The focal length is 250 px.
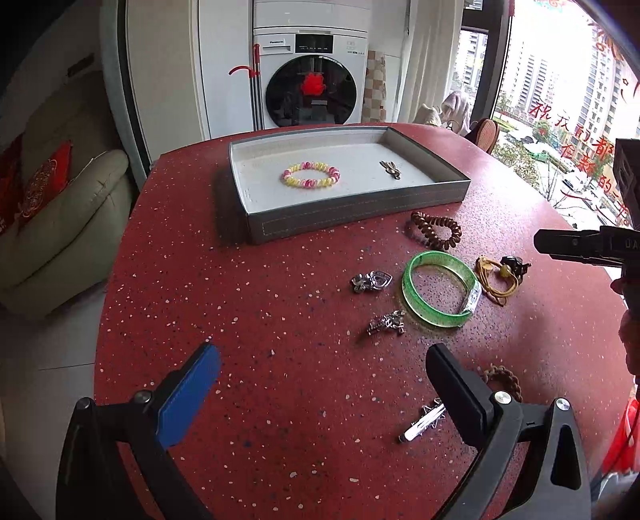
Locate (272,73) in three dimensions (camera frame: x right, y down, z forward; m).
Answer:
(-0.246, -0.975, 0.892)

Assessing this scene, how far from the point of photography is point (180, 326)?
17.2cm

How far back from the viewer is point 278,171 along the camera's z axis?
32.0 centimetres

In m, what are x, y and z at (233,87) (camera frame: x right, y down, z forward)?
(-0.443, -0.925, 0.913)

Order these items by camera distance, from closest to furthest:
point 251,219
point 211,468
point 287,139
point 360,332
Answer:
point 211,468
point 360,332
point 251,219
point 287,139

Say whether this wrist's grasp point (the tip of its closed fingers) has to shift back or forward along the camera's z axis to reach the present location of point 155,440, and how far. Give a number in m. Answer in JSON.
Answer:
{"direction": "back", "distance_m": 0.086}

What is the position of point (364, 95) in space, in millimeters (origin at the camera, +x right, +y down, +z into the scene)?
(245, -1056, 1172)

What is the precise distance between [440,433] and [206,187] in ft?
1.23

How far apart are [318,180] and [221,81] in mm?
1124

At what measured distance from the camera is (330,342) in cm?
17.0

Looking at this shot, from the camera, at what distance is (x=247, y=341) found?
168 mm

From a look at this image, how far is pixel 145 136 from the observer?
2.273 ft

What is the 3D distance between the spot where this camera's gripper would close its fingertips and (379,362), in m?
0.06

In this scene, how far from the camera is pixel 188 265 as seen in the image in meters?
0.21

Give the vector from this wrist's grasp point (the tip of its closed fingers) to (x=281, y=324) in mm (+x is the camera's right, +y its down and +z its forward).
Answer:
(-30, 3, 48)

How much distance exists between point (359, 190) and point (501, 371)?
0.25 meters

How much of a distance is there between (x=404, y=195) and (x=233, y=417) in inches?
10.17

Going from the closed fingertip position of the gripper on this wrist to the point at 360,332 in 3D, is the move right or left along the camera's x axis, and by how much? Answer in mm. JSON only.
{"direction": "right", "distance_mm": 28}

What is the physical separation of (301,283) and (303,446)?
125mm

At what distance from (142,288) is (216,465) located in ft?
0.57

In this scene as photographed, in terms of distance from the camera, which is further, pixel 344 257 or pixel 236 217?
pixel 236 217

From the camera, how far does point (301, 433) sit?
0.424ft

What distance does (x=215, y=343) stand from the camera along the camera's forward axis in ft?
0.54

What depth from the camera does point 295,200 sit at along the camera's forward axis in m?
0.27

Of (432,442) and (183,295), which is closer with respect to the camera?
(432,442)

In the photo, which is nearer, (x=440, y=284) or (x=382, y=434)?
(x=382, y=434)

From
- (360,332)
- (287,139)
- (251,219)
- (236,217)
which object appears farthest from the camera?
(287,139)
